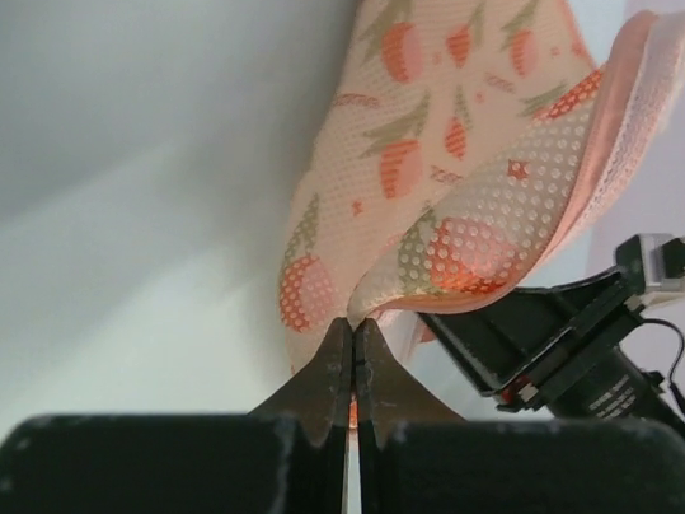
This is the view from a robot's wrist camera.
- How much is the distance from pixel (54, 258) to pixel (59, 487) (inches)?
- Roughly 6.2 inches.
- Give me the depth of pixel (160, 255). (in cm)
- Roughly 19.5 centimetres.
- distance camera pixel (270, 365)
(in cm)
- Roughly 26.0 centimetres.
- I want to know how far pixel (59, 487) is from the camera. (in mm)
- Roughly 31 millimetres.
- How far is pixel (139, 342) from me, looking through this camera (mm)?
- Roughly 199 millimetres.
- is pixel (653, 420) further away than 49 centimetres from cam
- No.
